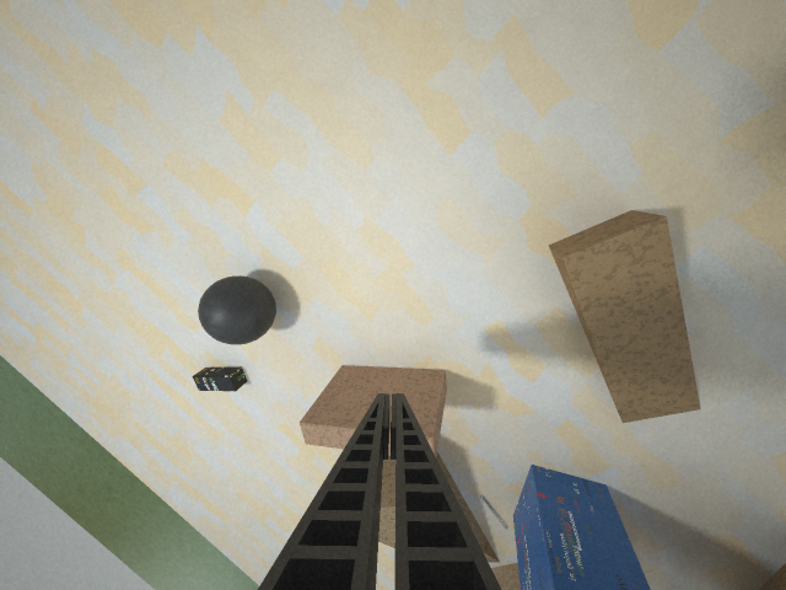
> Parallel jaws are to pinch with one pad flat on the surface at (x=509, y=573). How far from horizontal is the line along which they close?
Approx. 0 deg.
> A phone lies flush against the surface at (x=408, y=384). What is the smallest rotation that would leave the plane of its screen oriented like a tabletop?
Approx. 90 deg.
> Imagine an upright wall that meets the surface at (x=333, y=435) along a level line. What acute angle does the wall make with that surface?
Approx. 90 deg.
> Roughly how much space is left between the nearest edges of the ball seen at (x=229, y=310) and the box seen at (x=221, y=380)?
Approx. 6.3cm.
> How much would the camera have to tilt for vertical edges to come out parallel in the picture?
Approx. 64 deg.
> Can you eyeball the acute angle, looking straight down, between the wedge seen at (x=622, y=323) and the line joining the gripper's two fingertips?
Approx. 61 deg.
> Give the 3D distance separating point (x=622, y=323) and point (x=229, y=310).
Approx. 25.9cm.
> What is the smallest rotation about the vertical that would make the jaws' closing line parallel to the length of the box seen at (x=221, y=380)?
Approx. 11 deg.
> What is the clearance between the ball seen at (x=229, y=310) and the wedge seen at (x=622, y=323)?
Approx. 20.8cm.
